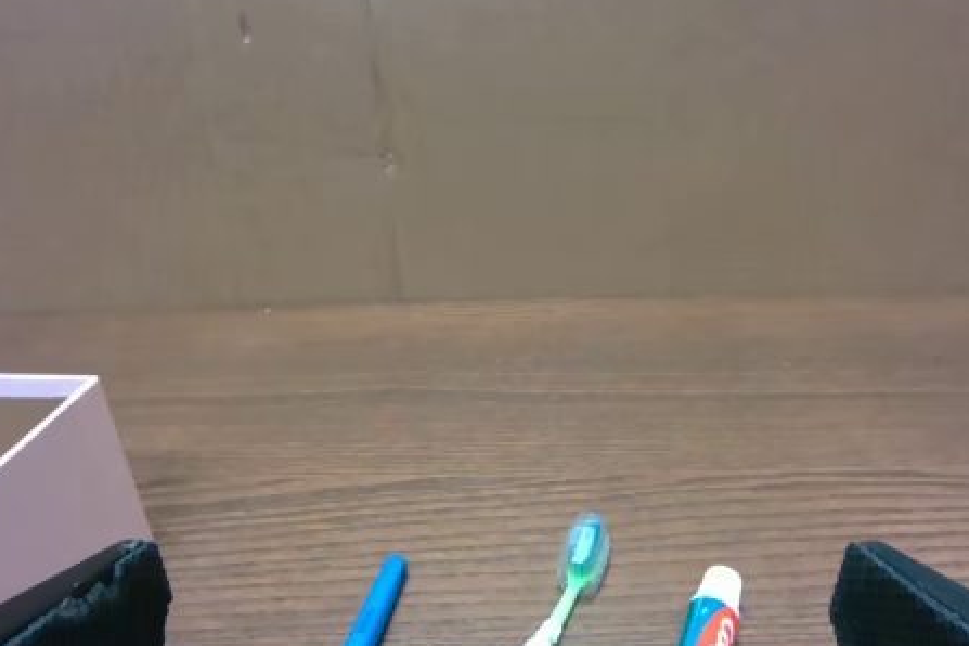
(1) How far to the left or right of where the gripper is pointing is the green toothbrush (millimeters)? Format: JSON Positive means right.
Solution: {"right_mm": 45}
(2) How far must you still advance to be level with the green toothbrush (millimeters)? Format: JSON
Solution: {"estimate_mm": 191}
